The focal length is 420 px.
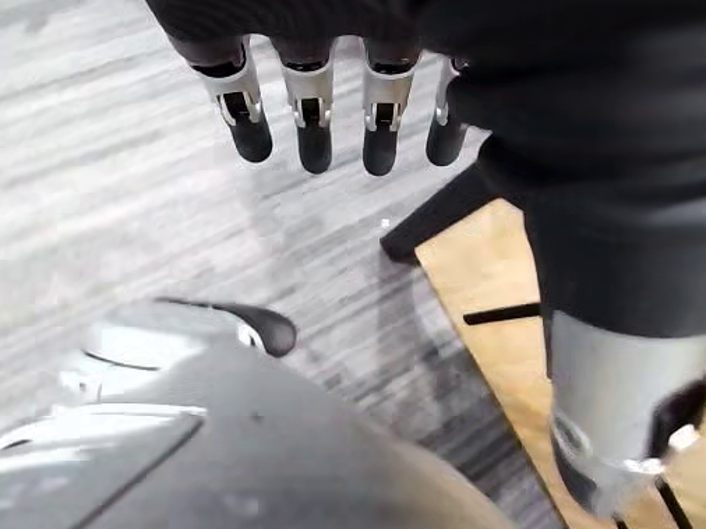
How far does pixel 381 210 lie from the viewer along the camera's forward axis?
698 millimetres

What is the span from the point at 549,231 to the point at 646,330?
0.032 meters

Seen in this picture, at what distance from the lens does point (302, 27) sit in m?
0.088

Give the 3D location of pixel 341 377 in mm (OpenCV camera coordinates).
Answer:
(-18, 169, 628)

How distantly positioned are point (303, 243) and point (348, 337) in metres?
0.160

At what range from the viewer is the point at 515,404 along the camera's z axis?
57.9cm

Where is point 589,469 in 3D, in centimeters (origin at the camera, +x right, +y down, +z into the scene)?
(6.9, 6.0, 12.2)

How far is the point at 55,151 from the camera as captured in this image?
0.612 m

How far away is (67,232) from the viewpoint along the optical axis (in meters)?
0.591

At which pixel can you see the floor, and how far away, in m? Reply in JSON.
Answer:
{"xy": [42, 134], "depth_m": 0.614}

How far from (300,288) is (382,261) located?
0.141 metres

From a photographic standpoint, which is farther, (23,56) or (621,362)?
(23,56)

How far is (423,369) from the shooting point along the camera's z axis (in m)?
0.664

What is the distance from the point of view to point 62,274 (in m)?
0.578

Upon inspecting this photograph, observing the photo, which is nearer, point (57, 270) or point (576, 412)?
point (576, 412)

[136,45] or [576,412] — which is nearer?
[576,412]

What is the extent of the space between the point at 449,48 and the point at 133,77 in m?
0.733

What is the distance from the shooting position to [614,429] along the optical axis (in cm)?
10.8
